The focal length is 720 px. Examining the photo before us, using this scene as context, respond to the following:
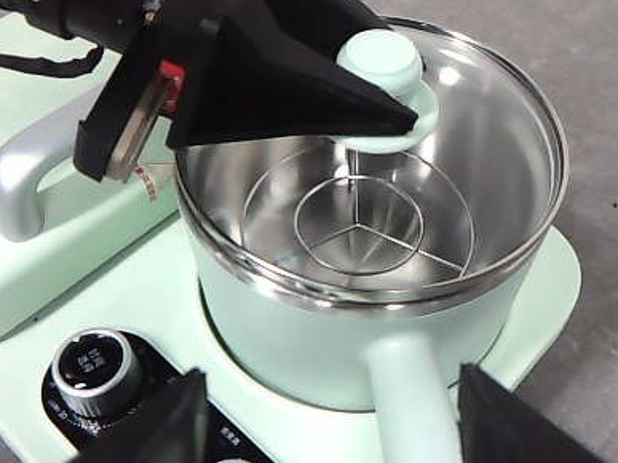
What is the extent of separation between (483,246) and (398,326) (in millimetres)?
84

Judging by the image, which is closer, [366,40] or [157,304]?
[366,40]

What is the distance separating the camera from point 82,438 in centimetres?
30.4

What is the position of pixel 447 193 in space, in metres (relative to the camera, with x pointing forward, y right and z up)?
(0.339, 0.066, 0.018)

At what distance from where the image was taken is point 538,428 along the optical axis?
9.6 centimetres

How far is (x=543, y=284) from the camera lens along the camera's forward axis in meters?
0.35

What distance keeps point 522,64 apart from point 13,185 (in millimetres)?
379

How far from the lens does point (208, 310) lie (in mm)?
343

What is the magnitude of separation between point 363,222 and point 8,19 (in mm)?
255

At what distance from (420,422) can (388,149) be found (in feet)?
0.32

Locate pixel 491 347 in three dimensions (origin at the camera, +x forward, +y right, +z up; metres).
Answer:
(0.331, 0.084, -0.053)

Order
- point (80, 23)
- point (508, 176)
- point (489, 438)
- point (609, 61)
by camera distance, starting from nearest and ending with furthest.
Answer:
point (489, 438) → point (80, 23) → point (508, 176) → point (609, 61)

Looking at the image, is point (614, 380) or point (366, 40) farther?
point (614, 380)

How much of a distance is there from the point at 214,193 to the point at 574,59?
0.35m

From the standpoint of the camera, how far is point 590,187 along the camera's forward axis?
18.12 inches

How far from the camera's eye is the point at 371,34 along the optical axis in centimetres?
26.6

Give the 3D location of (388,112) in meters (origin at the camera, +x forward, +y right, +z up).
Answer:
(0.252, 0.028, 0.042)

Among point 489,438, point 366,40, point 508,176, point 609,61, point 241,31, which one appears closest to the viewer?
point 489,438

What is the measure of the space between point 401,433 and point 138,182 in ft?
0.59

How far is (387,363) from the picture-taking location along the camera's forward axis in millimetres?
259

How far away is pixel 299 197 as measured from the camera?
0.34 metres

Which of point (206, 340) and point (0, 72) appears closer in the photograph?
point (206, 340)

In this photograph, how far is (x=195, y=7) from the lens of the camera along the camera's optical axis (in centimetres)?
21.6
